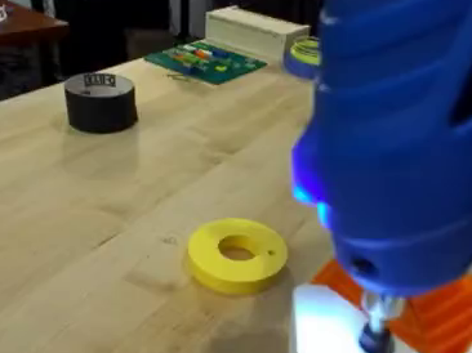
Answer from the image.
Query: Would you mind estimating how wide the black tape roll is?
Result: 8.2 cm
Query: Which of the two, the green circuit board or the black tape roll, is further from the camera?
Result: The green circuit board
